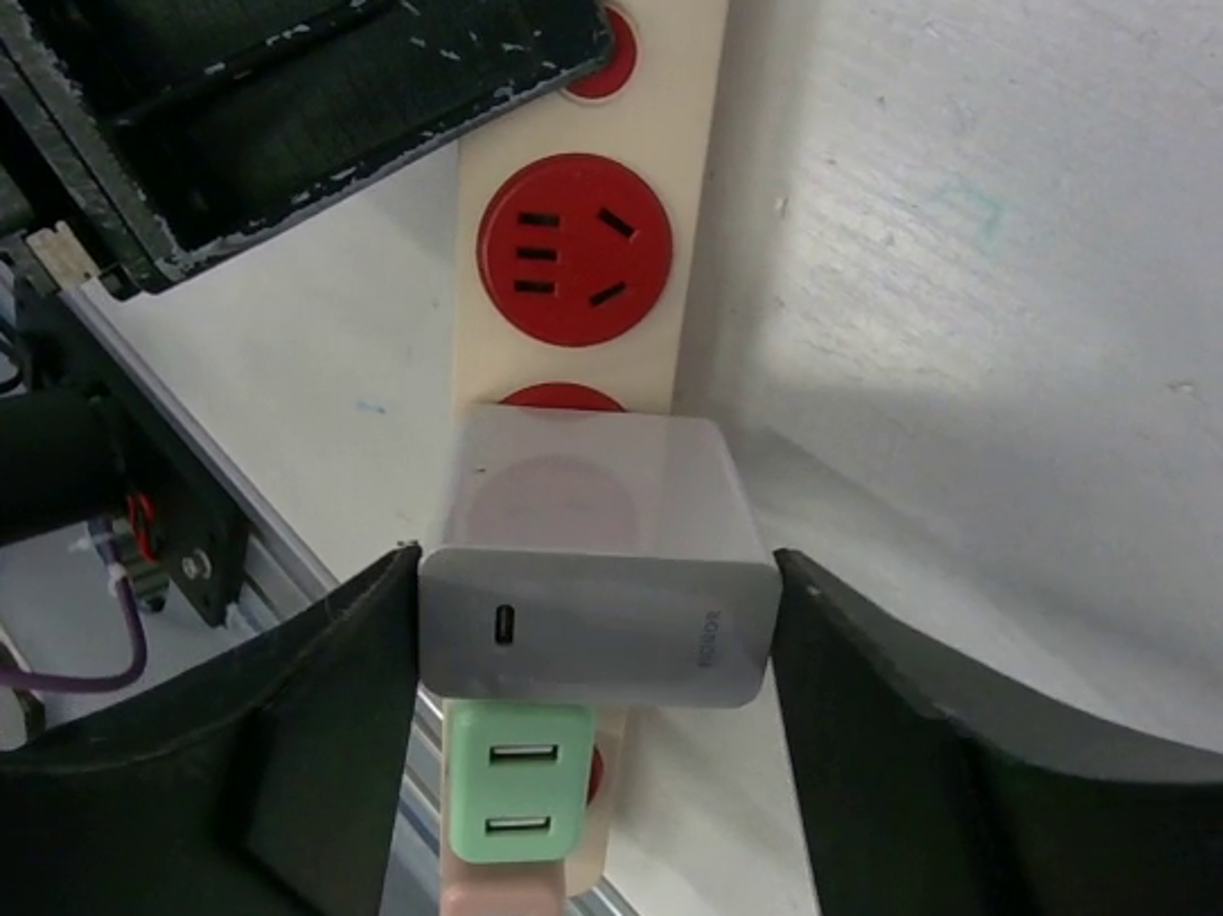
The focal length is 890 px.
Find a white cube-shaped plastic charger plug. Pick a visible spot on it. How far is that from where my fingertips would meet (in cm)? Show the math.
Where the fingertips would meet: pixel (596, 570), depth ~ 14.9 cm
White cube-shaped plastic charger plug: pixel (599, 571), depth ~ 13.1 cm
Ahead = object depth - fingertip depth = 13.1 - 14.9 = -1.8 cm
Right of the fingertips ~ 0.1 cm
Down from the fingertips ~ -0.2 cm
Distance = sqrt(ahead**2 + right**2 + down**2) = sqrt((-1.8)**2 + 0.1**2 + (-0.2)**2) = 1.8 cm
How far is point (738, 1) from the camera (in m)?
0.172
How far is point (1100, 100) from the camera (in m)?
0.139
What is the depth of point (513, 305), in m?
0.172
